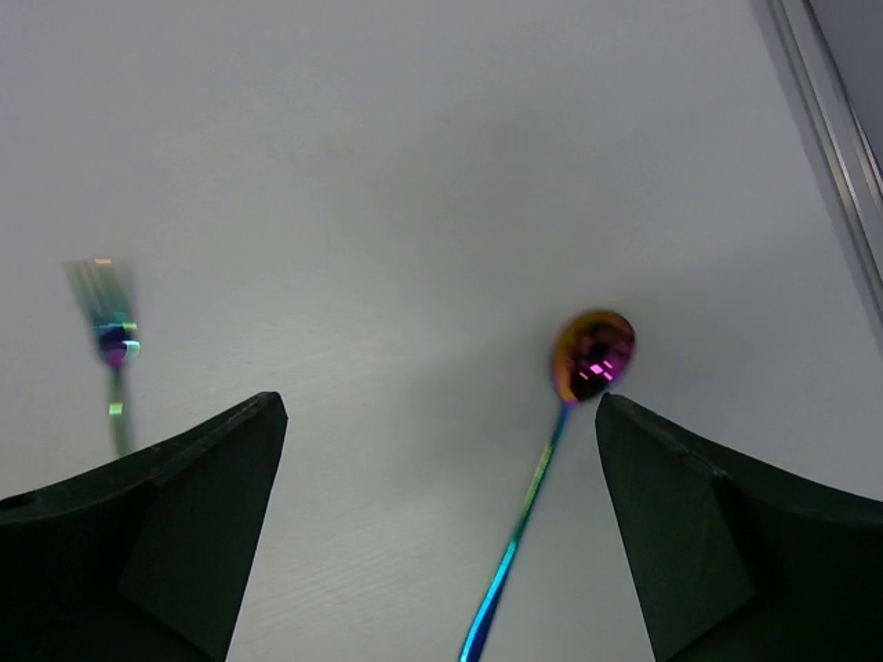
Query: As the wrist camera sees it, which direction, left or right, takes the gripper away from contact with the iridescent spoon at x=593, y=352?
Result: left
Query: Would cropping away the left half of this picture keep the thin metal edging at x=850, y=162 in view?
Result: yes
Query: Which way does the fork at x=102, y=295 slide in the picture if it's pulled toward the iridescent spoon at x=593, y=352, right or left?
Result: right
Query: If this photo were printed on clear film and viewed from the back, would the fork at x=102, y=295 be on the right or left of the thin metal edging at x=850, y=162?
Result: right
